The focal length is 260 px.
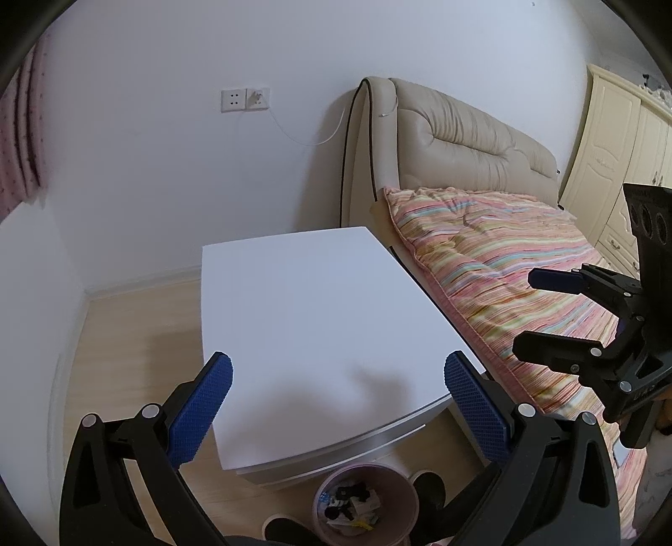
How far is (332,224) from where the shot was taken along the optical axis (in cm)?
117.0

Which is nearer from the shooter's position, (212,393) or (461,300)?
(212,393)

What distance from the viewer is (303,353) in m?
0.305

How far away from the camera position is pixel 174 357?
0.751m

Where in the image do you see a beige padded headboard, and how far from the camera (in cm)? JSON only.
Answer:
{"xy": [458, 143], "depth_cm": 83.0}

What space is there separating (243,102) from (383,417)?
3.159ft

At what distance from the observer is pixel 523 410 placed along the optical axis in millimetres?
61

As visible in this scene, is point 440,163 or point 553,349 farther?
point 440,163

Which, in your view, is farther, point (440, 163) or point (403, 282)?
point (440, 163)

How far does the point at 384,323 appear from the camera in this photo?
1.176ft

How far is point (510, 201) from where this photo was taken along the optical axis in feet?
2.955

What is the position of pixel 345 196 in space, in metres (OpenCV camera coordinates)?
(0.025, -0.357, 1.008)

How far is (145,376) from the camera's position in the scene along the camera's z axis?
668 millimetres

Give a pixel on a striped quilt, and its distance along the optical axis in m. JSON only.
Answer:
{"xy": [504, 269], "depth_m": 0.586}

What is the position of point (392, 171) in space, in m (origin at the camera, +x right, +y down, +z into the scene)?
(0.179, -0.381, 0.797)

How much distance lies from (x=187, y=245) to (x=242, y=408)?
3.075 feet

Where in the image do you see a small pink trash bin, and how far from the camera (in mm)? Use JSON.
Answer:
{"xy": [364, 500], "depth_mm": 462}

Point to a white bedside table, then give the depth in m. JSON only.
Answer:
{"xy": [311, 319], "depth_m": 0.346}

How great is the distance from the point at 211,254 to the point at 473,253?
628 mm

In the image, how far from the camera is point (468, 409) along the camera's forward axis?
0.277ft

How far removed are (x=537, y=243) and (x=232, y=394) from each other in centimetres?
97.1
